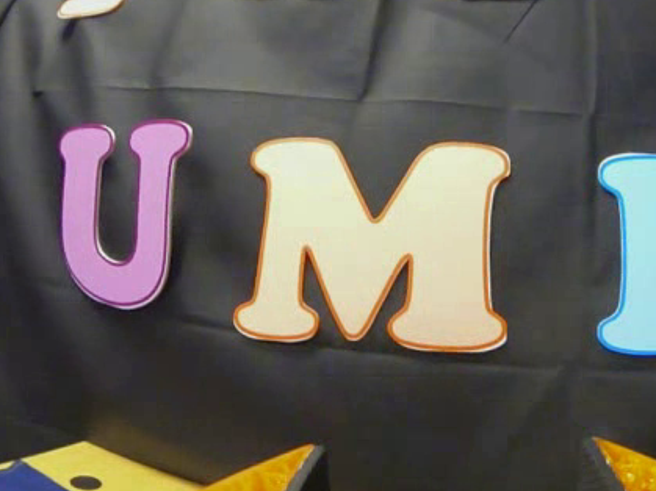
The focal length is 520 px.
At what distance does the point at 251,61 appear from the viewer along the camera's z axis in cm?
70.7

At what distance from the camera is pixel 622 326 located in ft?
1.772

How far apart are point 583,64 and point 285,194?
1.516ft

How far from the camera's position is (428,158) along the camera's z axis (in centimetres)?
61.7

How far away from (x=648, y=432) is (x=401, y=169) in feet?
1.716

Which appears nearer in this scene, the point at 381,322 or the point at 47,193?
the point at 381,322

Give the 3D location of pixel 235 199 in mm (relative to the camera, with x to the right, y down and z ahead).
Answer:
(-128, -69, 674)

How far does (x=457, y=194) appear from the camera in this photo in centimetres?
60.2

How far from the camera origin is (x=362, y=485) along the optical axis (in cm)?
61.6

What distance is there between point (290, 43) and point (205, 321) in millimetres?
467

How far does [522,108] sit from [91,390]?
31.99 inches

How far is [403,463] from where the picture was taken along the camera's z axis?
23.59 inches

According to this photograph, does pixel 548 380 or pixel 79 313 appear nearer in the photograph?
pixel 548 380

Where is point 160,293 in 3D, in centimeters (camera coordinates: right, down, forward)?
(-24.3, 7.7, 69.0)

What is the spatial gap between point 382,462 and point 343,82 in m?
0.586

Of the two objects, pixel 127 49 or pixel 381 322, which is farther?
pixel 127 49

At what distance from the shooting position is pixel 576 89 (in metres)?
0.590

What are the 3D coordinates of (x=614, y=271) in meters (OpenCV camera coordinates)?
(0.356, 0.041, 0.553)

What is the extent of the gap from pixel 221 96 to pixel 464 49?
0.361 m

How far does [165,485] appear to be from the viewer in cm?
67.1

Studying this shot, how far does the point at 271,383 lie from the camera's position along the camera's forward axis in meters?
0.641
